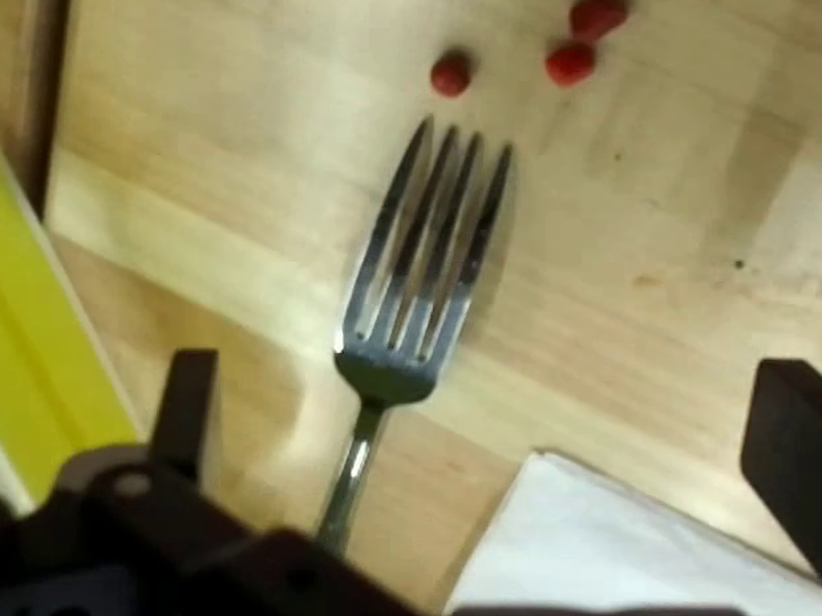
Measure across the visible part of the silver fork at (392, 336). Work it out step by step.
Actual span ≈ 2.7 cm
Edge pixels: (342, 318), (449, 358)
Span in pixels = √((449 − 342)² + (358 − 318)²) = 114 px
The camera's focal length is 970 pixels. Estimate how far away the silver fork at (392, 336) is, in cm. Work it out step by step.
Depth = focal length × actual span ÷ span in pixels = 970 × 2.7 ÷ 114 = 23.0 cm
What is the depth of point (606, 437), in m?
0.230
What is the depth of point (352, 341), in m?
0.230
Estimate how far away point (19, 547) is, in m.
0.110
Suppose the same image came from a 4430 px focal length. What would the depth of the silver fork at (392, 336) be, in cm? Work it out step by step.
Depth = focal length × actual span ÷ span in pixels = 4430 × 2.7 ÷ 114 = 104.9 cm
